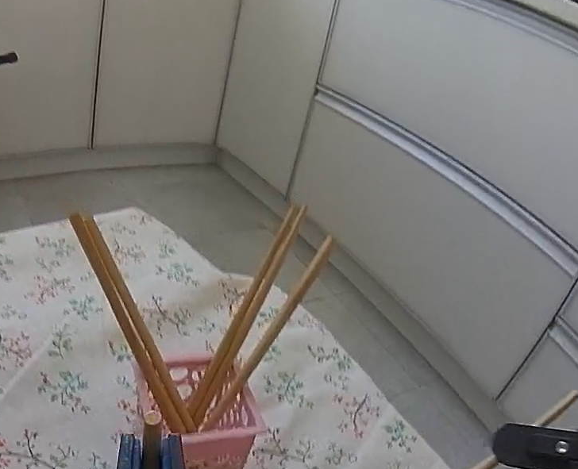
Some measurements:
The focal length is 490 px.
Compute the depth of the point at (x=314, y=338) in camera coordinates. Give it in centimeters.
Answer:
approximately 55.9 centimeters
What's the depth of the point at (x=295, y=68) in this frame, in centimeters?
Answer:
approximately 121.2 centimeters
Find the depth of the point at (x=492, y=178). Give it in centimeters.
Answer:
approximately 84.0 centimeters
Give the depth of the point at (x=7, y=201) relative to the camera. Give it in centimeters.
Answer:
approximately 111.4 centimeters
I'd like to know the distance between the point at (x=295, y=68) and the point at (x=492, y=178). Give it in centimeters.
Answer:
approximately 59.2 centimeters
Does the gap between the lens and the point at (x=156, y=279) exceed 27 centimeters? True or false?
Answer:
true
